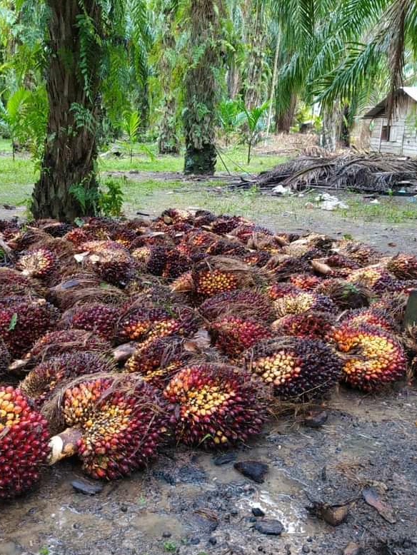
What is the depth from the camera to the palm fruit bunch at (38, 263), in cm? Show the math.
Opposite edges: (18, 263), (58, 263)
True span across the view ~ 25.9 cm
Span in the image = 58 - 18 = 40 px
Focal length ~ 530 px
Distance from the camera = focal length * true span / span in the image = 530 * 25.9 / 40 = 343.2 cm
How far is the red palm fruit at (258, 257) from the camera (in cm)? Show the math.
Opposite edges: (242, 258), (269, 259)
True span across the view ~ 19.2 cm
Span in the image = sqrt((269 - 242)**2 + (259 - 258)**2) = 27 px
Distance from the camera = focal length * true span / span in the image = 530 * 19.2 / 27 = 376.9 cm
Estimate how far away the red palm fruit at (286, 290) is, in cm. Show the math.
Opposite edges: (269, 298), (299, 287)
True span across the view ~ 18.5 cm
Span in the image = sqrt((299 - 269)**2 + (298 - 287)**2) = 32 px
Distance from the camera = focal length * true span / span in the image = 530 * 18.5 / 32 = 306.4 cm
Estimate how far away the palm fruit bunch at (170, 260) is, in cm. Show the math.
Opposite edges: (145, 263), (190, 263)
True span across the view ~ 30.5 cm
Span in the image = 190 - 145 = 45 px
Distance from the camera = focal length * true span / span in the image = 530 * 30.5 / 45 = 359.2 cm
